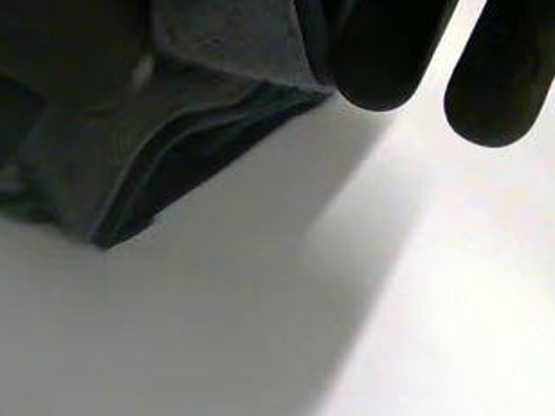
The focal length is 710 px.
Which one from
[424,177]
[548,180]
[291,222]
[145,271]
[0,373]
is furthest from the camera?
[548,180]

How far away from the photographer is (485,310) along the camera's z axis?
8.09 inches

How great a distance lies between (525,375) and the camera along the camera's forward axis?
193mm

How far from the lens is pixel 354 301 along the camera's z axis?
0.179 meters

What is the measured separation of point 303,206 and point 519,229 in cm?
9.9

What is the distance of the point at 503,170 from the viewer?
0.279 meters

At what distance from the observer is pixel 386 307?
0.604 feet

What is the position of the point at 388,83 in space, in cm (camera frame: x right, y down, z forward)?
(1.9, -2.2, 12.3)

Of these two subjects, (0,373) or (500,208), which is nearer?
(0,373)

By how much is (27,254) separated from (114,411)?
34 mm

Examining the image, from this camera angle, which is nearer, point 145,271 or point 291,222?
point 145,271

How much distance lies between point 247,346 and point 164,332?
1.9cm

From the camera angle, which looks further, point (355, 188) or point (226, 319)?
point (355, 188)

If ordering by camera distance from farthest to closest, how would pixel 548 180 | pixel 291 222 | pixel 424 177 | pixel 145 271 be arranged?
pixel 548 180, pixel 424 177, pixel 291 222, pixel 145 271

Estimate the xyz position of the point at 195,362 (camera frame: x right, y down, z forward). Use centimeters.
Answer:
(-1.6, 3.0, 14.2)

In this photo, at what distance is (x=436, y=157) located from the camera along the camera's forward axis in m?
0.254

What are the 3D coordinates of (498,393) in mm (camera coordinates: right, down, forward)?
(55, 46, 182)

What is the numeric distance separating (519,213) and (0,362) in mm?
196

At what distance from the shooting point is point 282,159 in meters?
0.201

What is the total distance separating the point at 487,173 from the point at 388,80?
16.0 centimetres

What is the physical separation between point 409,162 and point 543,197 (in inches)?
2.85

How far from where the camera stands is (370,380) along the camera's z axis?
16.3cm

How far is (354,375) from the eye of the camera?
16.1cm
